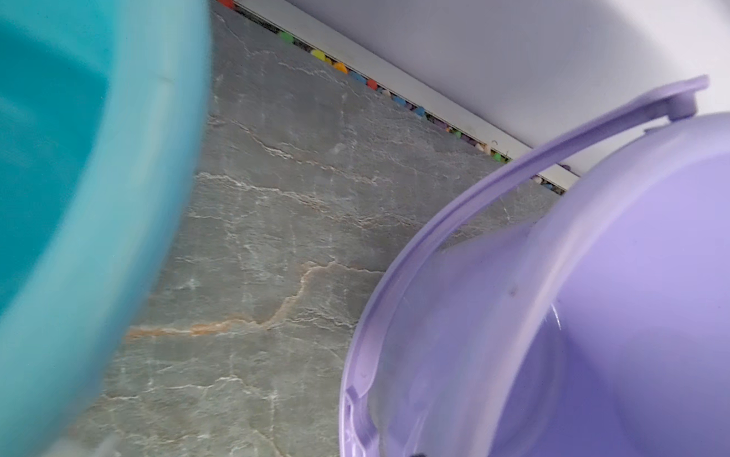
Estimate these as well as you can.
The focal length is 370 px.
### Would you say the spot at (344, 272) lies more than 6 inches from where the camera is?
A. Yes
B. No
A

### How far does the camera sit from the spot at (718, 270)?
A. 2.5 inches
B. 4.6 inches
B

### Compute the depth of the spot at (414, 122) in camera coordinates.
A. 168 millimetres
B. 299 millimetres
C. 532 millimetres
B

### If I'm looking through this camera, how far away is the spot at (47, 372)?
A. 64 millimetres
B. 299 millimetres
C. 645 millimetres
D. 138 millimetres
A

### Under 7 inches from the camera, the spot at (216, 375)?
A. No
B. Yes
A

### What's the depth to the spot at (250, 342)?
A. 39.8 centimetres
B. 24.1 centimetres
B

